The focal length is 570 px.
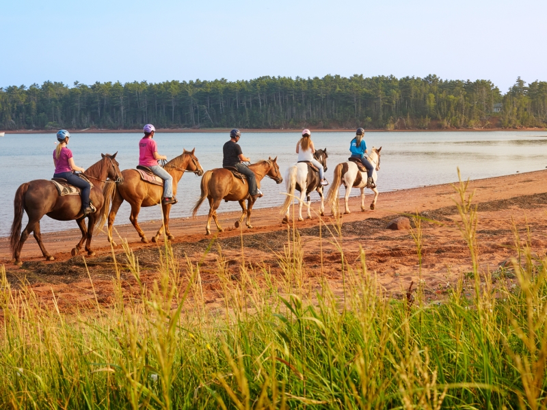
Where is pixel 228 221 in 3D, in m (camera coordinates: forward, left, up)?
(17.78, 1.41, -0.52)

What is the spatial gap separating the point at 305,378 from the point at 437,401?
2.96 ft

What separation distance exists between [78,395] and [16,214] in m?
8.42

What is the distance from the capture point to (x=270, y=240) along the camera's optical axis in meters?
12.4

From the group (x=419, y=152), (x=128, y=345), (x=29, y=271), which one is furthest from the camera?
(x=419, y=152)

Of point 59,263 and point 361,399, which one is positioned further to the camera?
point 59,263

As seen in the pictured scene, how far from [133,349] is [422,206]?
17936mm

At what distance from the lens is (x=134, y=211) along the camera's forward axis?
13281 mm

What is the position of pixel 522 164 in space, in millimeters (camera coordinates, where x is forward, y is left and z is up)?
(41750, -18110, 2964)

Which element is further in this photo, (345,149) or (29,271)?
(345,149)

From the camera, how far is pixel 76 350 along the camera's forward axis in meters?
3.89

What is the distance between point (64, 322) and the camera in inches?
185

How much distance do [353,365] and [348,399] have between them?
0.42 m

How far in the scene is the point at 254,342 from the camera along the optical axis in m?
3.91

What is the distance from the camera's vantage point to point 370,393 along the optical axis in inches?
78.9

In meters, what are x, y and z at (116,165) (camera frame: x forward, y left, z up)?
(12.45, 3.41, 0.85)

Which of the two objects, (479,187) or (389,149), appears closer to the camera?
(479,187)

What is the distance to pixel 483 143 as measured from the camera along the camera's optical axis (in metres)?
77.0

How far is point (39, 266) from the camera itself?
10.8 meters

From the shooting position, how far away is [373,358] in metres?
3.00

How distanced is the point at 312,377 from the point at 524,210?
48.4ft

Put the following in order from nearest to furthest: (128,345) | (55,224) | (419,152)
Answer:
(128,345) < (55,224) < (419,152)

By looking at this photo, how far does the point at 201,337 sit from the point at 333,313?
1209mm
